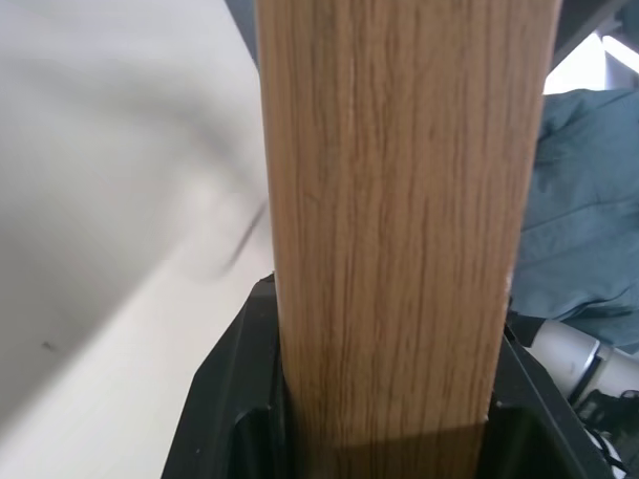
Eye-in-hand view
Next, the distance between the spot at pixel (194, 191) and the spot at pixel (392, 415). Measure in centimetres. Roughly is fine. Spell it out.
thirty-five centimetres
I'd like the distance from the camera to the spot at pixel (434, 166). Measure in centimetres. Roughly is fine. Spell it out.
five centimetres
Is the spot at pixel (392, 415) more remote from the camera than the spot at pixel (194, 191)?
no
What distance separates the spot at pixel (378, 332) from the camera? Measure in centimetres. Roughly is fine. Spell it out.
six centimetres
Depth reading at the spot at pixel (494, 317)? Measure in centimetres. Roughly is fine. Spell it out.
six centimetres
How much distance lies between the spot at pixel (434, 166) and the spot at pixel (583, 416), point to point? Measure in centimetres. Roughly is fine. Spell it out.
thirty-two centimetres
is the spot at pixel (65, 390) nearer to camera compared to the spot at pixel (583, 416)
yes
